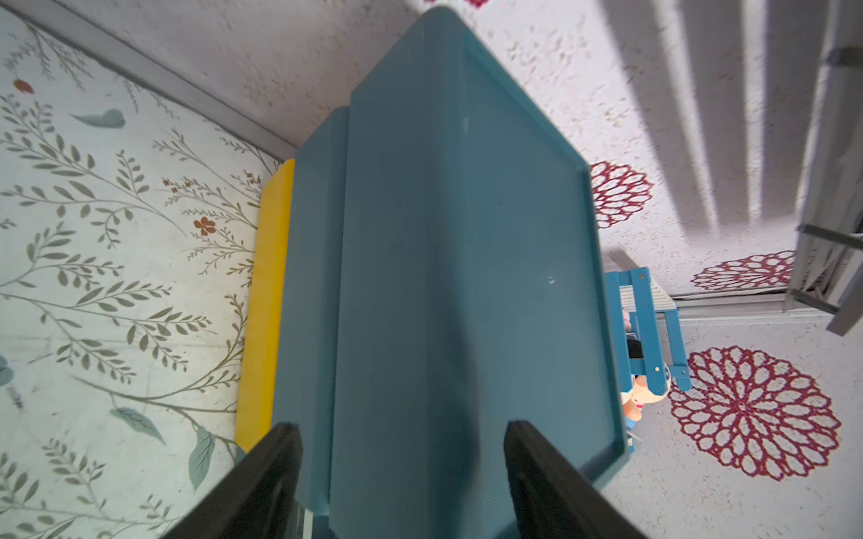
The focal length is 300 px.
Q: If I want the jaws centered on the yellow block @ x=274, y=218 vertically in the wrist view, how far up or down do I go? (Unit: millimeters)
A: Offset is 16mm up.
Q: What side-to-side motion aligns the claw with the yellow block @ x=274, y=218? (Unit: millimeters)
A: Looks like 102mm left.
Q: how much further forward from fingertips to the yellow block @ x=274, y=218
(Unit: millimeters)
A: The yellow block @ x=274, y=218: 157mm.
